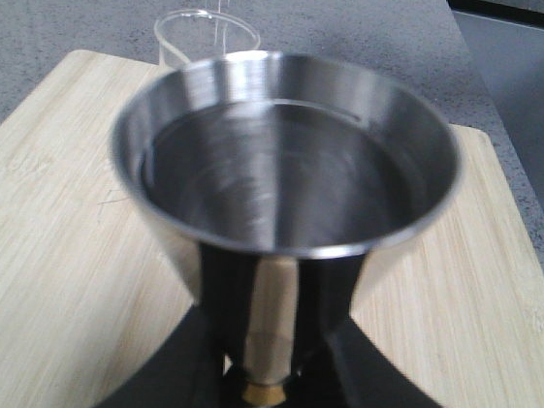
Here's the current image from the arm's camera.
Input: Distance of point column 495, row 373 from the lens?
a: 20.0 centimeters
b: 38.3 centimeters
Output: a
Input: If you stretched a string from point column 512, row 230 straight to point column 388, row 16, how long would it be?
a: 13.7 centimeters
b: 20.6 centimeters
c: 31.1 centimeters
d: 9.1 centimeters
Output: c
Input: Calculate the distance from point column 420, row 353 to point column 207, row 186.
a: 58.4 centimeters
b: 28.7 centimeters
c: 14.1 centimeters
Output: c
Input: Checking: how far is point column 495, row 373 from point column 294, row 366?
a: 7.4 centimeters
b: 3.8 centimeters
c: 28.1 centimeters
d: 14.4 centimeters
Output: d
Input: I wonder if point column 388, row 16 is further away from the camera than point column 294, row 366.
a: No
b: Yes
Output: b
